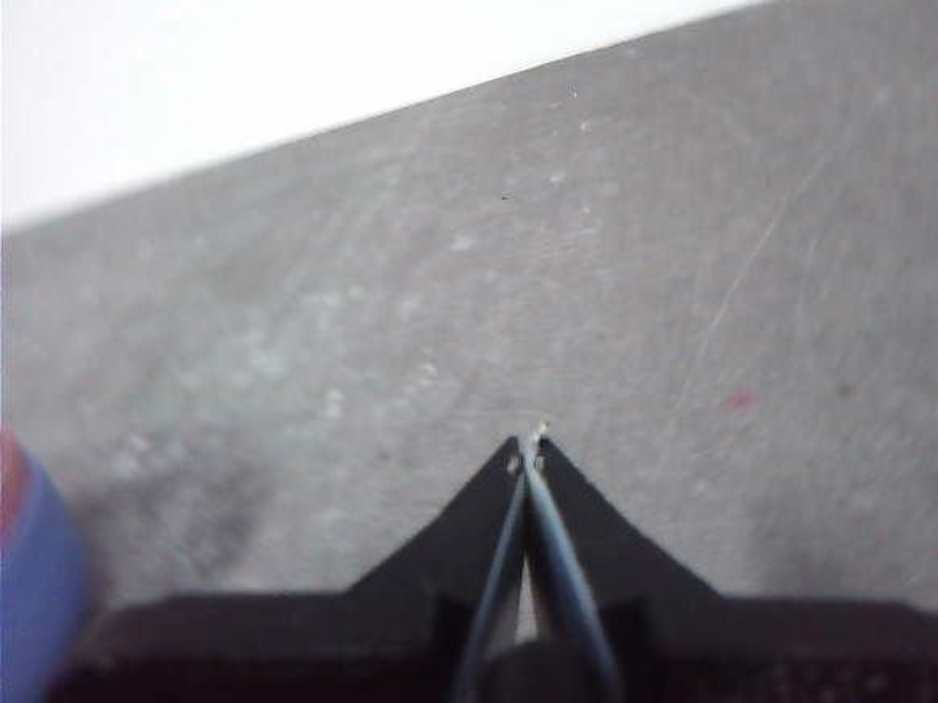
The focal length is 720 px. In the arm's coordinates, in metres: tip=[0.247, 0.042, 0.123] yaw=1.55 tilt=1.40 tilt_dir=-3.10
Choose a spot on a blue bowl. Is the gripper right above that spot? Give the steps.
Blue bowl: pixel (34, 576)
Going straight down, the gripper lands: below the image
Offset right in the image ~ -0.193 m
Offset up in the image ~ 0.060 m
Image right, in the arm's axes = (cos(yaw), sin(yaw)) = (cos(1.55), sin(1.55)) = (0.021, 1.000)
Image up, in the arm's axes = (-sin(yaw), cos(yaw)) = (-1.000, 0.021)
Move = offset right * image right + offset up * image up = -0.193 * (0.021, 1.000) + 0.060 * (-1.000, 0.021) = (-0.064, -0.192) m
Goal = tip + move = (0.247, 0.042) + (-0.064, -0.192) = (0.183, -0.150) m
Length of the move = sqrt((-0.064)**2 + (-0.192)**2) = 0.202 m
Lined up (within 0.02 m)? 0.202 >= 0.02, so no
